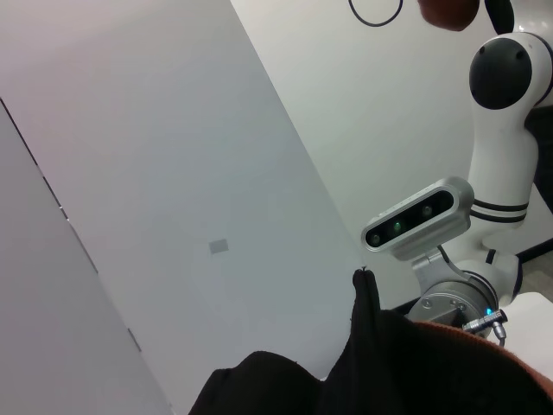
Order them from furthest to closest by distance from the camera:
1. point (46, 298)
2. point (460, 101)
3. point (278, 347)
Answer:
point (460, 101) > point (278, 347) > point (46, 298)

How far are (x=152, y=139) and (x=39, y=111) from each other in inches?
7.61

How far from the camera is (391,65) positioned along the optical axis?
1796 millimetres

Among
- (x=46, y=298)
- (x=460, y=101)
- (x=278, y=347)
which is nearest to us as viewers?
(x=46, y=298)

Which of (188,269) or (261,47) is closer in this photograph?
(188,269)

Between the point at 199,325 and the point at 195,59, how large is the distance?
458mm

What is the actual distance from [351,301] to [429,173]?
3.413 ft

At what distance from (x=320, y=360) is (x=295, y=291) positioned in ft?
0.416

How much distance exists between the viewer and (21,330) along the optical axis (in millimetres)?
738

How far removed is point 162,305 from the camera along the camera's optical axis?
0.913m

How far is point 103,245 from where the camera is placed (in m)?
0.906

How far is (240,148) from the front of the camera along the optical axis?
0.907 m

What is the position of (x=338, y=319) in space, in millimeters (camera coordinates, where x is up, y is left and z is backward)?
(-191, -117, -921)

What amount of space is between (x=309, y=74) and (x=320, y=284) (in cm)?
107.3

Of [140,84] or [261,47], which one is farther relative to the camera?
[261,47]

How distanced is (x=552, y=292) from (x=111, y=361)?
1.689 m

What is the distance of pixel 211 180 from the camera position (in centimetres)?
90.7

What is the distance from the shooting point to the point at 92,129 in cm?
90.0

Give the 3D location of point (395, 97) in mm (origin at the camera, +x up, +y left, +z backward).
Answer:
(385, -425, -1806)

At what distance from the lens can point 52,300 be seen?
31.84 inches

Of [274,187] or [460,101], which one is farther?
[460,101]

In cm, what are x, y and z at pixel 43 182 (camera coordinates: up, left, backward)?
(4.5, 38.1, -89.1)

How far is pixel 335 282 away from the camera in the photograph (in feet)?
3.017
